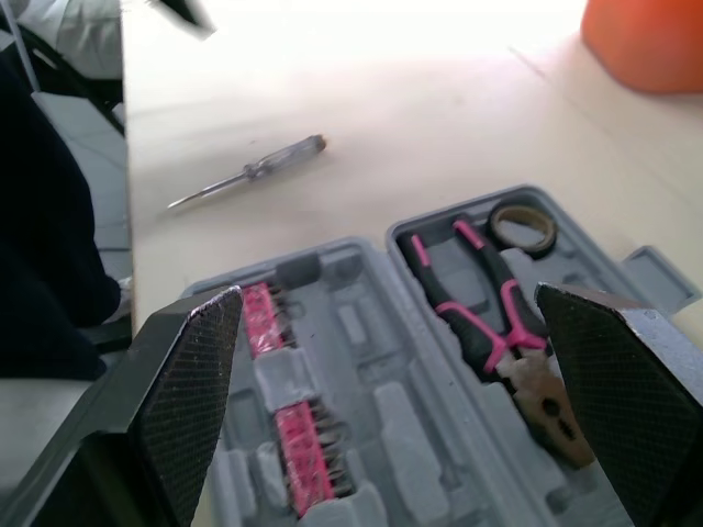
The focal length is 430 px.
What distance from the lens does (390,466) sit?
198 millimetres

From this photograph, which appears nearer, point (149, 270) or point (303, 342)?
point (303, 342)

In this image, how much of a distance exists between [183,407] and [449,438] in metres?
0.168

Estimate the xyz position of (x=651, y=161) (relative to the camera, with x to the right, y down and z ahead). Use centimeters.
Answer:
(23.6, -8.0, 33.4)

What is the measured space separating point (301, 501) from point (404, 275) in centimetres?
13.4

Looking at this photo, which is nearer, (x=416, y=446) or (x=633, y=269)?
(x=416, y=446)

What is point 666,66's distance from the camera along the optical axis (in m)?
0.369

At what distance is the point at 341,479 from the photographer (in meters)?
0.193

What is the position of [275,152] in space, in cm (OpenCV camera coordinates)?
(-6.2, -9.1, 34.9)

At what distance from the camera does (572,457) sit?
19.4 centimetres

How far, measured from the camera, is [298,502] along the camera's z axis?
18.2 centimetres

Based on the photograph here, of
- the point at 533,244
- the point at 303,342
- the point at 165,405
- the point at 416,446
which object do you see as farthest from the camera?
the point at 533,244

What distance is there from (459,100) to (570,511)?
0.328 meters

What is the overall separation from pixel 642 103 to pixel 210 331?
0.446m

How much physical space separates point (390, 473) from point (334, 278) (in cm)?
11.5

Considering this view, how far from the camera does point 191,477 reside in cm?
6.9

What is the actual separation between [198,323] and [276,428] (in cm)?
14.5

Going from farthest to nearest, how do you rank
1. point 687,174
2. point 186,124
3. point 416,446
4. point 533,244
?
point 186,124
point 687,174
point 533,244
point 416,446

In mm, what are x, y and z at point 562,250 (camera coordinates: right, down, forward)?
(135, -8, 273)

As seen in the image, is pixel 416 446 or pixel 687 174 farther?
pixel 687 174

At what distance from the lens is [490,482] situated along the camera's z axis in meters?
0.191

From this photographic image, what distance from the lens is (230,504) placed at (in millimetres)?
182

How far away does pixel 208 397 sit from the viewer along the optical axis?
0.077m
